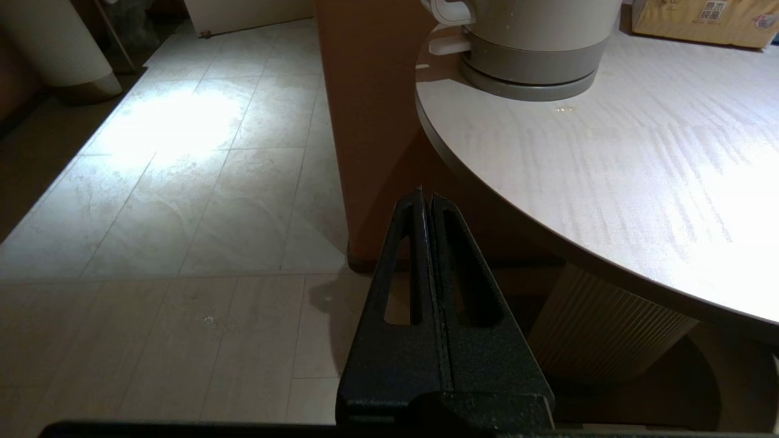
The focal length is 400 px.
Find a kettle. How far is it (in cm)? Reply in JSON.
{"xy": [531, 43], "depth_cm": 33.9}
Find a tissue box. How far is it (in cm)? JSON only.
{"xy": [718, 22], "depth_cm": 42.3}
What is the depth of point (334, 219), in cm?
120.5
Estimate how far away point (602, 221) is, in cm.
27.1
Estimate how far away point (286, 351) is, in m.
0.942
